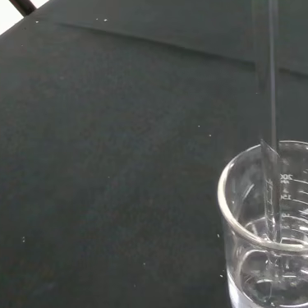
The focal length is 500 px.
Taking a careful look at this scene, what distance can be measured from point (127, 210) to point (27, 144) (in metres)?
0.119

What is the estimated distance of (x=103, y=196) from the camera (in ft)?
1.232

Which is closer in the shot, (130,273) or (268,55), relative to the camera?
(130,273)

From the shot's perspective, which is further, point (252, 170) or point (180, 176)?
point (180, 176)

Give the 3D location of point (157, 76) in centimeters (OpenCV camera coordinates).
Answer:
(0.3, -7.3, 47.2)

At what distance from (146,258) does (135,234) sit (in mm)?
21

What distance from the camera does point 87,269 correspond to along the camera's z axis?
334 millimetres

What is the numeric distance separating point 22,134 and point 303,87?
0.246m

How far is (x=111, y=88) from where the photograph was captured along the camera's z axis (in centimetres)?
46.8

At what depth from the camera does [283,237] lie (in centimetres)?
29.5

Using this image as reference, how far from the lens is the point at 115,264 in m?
0.334

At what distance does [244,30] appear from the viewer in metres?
0.508

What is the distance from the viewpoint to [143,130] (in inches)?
16.60

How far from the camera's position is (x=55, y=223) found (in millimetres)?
365

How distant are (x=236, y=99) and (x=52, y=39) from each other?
22.4 centimetres

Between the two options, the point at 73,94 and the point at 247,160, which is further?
the point at 73,94

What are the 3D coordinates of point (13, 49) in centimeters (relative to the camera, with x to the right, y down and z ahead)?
(-14.7, -11.0, 53.8)

